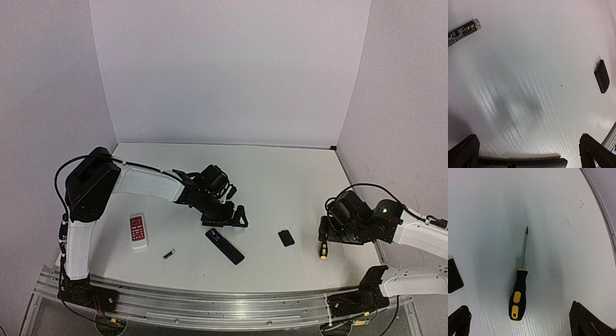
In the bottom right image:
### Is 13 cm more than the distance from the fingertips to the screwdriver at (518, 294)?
Yes

